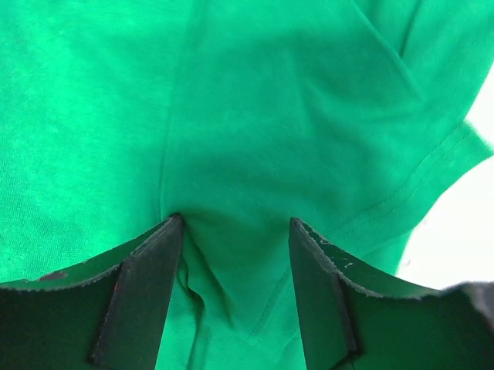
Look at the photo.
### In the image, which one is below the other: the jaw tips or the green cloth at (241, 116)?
the jaw tips

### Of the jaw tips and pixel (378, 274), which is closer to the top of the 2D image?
the jaw tips

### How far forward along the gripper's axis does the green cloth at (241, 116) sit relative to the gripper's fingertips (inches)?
1.3 inches

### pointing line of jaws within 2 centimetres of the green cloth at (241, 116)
no

